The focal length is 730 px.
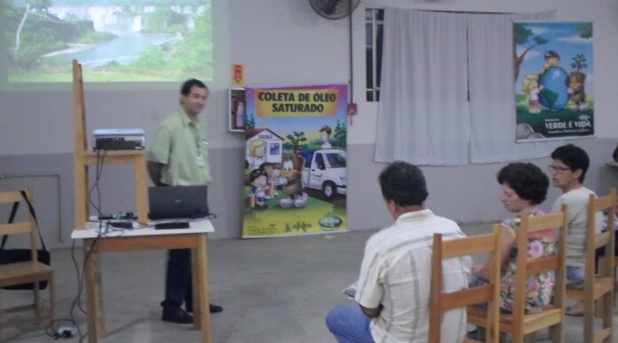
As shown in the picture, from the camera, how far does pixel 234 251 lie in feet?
20.4

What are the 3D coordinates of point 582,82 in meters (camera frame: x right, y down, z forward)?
(2.91, -0.95, 7.66)

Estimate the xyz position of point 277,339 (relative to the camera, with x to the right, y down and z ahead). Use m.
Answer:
(-0.17, 0.91, 3.96)

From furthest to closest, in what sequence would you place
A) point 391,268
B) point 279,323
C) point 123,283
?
1. point 123,283
2. point 279,323
3. point 391,268

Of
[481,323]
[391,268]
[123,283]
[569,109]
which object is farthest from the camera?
[569,109]

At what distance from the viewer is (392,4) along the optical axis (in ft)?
23.3

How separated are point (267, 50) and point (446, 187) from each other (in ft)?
7.45

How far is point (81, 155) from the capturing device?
11.5ft

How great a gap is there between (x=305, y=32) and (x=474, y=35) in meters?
1.73

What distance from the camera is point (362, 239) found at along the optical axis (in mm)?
6701

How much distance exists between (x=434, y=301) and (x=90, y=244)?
5.88 ft

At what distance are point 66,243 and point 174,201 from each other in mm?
3154

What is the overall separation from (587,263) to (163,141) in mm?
2321

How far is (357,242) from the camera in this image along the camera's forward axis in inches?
259

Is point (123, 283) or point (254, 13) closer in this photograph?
point (123, 283)

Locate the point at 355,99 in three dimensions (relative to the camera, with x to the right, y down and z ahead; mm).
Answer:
(455, -697, 7065)

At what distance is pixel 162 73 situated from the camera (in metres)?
6.59

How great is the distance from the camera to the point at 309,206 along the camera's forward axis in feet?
22.5

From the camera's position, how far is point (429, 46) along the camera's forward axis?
7.14 metres

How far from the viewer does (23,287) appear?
4.19m

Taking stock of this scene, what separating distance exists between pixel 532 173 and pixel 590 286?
2.45 ft

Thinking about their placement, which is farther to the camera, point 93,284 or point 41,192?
point 41,192
